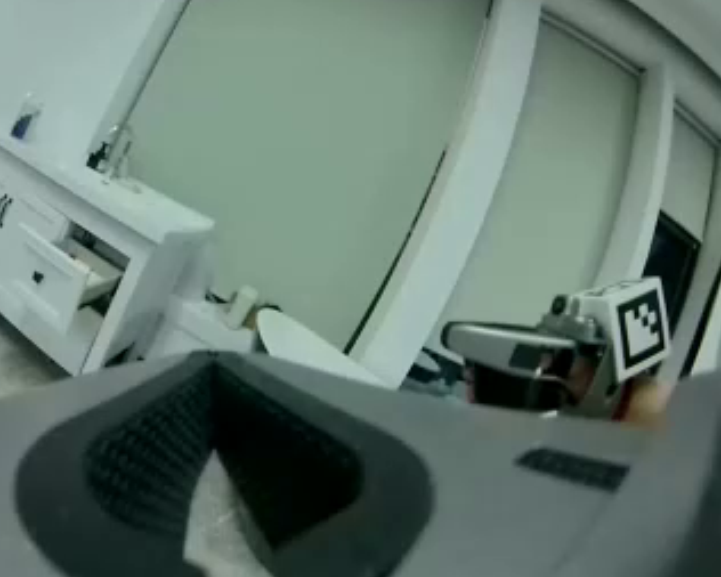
For the spot at pixel x=190, y=106 and the spot at pixel x=471, y=78, which is farther from the camera?
=> spot at pixel x=471, y=78
what's the gap in depth from the spot at pixel x=354, y=62 to the spot at pixel x=514, y=238
Answer in cm.
=> 23
What depth would a depth sensor at the camera report for the spot at pixel x=53, y=35, in cm?
=> 101
How far does the camera sit from the spot at pixel x=357, y=90, in cm?
=> 153
